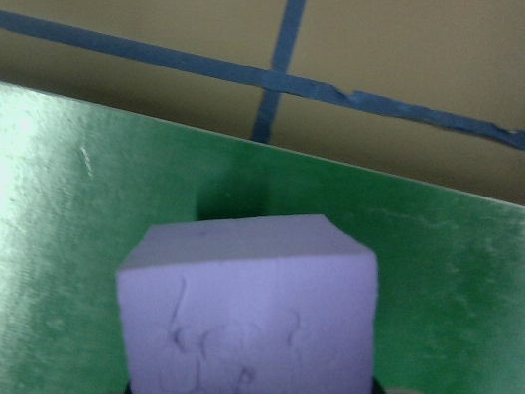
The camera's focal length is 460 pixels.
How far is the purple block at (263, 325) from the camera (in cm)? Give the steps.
Actual size ≈ 6.2 cm
Edges: (123, 325), (372, 325)
Size in pixels = 372 − 123 = 249 px
Distance = focal length × actual size / size in pixels = 460 × 6.2 / 249 = 11.5 cm
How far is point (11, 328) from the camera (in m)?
0.189
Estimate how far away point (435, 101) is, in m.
0.246
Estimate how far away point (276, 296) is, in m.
0.113
